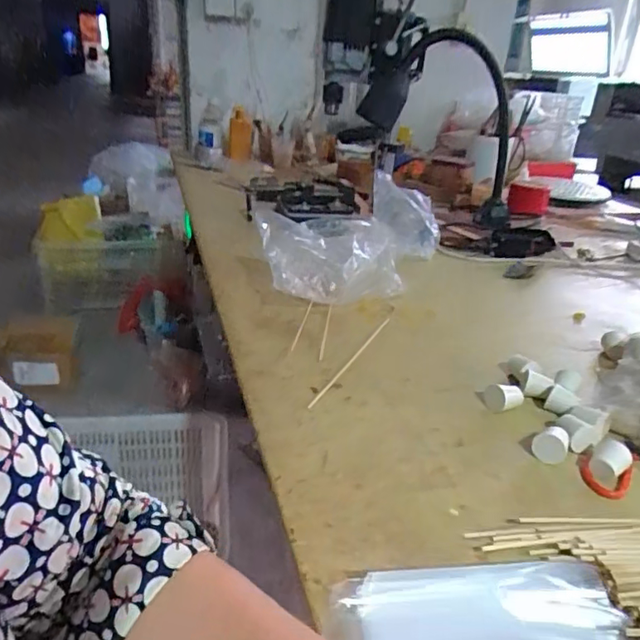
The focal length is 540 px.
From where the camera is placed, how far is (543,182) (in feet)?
4.86

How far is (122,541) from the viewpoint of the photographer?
0.32 metres

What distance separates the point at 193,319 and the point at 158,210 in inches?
34.67

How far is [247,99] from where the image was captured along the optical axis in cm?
141.8

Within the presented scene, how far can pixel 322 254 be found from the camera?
73.0 cm

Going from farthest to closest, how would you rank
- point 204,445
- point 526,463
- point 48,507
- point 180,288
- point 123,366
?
1. point 123,366
2. point 180,288
3. point 204,445
4. point 526,463
5. point 48,507

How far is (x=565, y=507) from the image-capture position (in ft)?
1.44

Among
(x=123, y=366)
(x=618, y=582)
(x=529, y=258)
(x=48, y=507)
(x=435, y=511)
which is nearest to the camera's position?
(x=48, y=507)

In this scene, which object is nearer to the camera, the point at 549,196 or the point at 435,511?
the point at 435,511

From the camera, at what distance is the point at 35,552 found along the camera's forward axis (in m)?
0.27

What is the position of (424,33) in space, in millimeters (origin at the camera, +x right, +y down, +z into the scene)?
(198, -541, 1014)

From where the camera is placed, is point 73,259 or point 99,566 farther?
point 73,259

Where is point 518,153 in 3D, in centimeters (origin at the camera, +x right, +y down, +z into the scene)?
(56.1, -47.0, 151.7)

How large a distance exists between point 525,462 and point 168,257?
60.47 inches

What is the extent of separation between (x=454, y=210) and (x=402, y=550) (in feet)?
3.37

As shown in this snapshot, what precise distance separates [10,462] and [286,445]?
264 millimetres

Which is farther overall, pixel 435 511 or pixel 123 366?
pixel 123 366

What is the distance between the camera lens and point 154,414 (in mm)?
1145

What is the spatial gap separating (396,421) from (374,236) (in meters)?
0.39

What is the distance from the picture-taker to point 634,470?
490 millimetres

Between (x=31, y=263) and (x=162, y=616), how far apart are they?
5.961 feet

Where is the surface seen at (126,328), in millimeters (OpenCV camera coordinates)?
(-686, 31, 1901)

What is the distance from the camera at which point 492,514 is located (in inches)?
17.01
